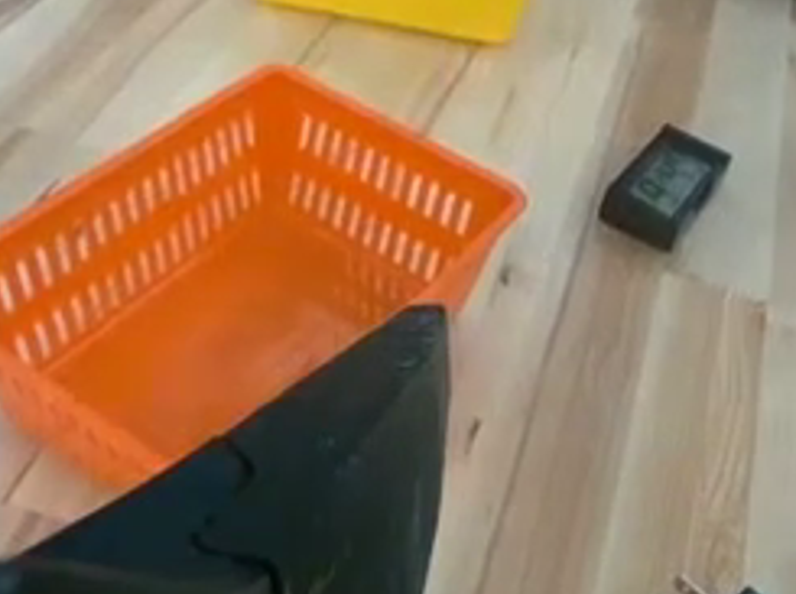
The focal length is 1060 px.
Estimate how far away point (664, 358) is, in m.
0.389
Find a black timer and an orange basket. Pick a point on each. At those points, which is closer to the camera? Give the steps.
Black timer: at (661, 189), depth ≈ 44.1 cm
Orange basket: at (199, 271), depth ≈ 37.7 cm
Compare the depths: 37.7 < 44.1
Closer to the camera: orange basket
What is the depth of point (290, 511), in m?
0.063
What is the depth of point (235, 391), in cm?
34.1
